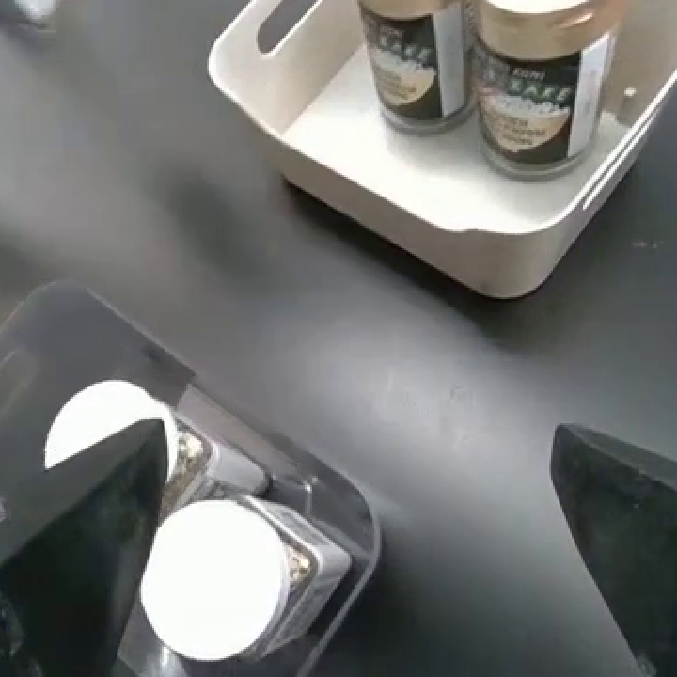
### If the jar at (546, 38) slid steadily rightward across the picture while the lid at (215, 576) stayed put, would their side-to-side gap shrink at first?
No.

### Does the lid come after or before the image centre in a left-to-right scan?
Before.

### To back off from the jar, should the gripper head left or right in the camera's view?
Left.

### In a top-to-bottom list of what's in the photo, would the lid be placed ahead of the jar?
No.

